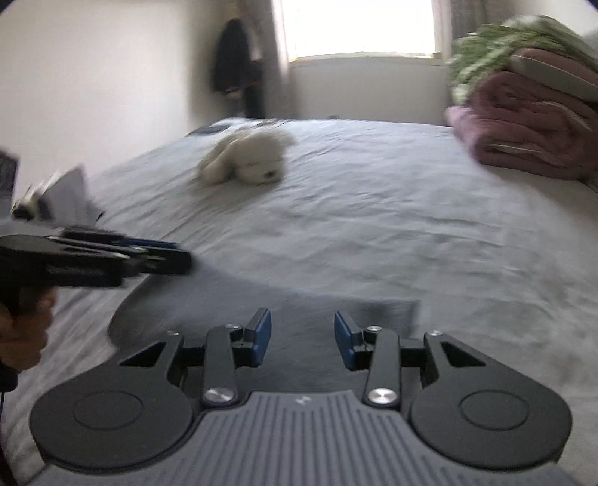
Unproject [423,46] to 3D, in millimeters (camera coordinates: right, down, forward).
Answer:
(1052, -1745, 1749)

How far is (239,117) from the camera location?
243.0cm

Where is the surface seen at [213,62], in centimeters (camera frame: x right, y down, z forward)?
(-80.2, -171.0, 204.1)

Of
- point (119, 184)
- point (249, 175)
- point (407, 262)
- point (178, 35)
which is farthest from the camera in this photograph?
point (178, 35)

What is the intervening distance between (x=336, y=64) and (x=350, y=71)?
139 mm

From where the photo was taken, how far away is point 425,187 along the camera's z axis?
1.694 feet

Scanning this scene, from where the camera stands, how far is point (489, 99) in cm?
60.1

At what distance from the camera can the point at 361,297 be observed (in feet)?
0.936

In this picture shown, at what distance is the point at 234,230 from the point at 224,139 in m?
0.399

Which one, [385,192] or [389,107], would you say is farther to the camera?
[389,107]

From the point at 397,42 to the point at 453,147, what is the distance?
1.811m

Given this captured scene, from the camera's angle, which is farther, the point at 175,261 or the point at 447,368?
the point at 175,261

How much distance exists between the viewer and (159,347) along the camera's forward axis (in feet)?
0.247

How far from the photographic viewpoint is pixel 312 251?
0.364 m

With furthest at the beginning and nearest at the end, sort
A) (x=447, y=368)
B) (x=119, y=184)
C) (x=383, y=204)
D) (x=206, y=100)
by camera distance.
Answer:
(x=206, y=100)
(x=119, y=184)
(x=383, y=204)
(x=447, y=368)

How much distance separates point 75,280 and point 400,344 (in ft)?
0.504

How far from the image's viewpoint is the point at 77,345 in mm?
235

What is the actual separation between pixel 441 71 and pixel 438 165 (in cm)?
178.2

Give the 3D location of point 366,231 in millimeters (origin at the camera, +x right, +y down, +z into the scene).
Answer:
(95, -26, 396)

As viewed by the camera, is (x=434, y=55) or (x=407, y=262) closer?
(x=407, y=262)

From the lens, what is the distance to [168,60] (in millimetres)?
1651

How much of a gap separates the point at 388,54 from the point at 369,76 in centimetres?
28.2

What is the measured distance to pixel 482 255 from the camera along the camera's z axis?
0.314 metres
